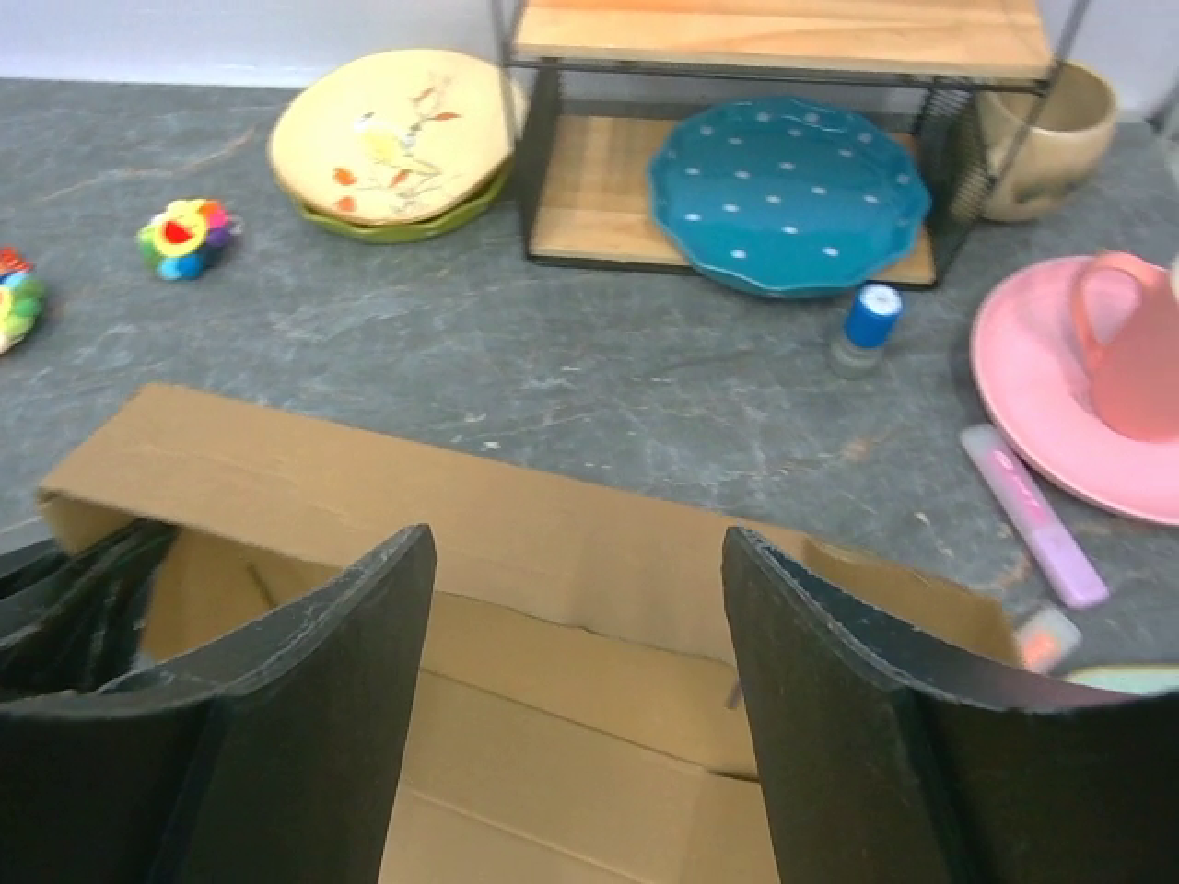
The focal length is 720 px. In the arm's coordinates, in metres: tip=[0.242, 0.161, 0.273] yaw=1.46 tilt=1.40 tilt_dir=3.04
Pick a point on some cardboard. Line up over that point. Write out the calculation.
Cardboard: pixel (579, 754)
Where the gripper would land: (607, 736)
Error right in the picture: about -0.015 m
Error up in the picture: about -0.009 m
Picture right, in the arm's axes = (cos(yaw), sin(yaw)) = (cos(1.46), sin(1.46)) = (0.111, 0.994)
Picture up, in the arm's axes = (-sin(yaw), cos(yaw)) = (-0.994, 0.111)
Move = error right * picture right + error up * picture up = -0.015 * (0.111, 0.994) + (-0.009) * (-0.994, 0.111) = (0.007, -0.016) m
Goal = tip + move = (0.242, 0.161) + (0.007, -0.016) = (0.249, 0.145) m
Length of the move = sqrt(0.007^2 + (-0.016)^2) = 0.017 m
Lined up already (within 0.02 m)? 0.017 < 0.02, so yes
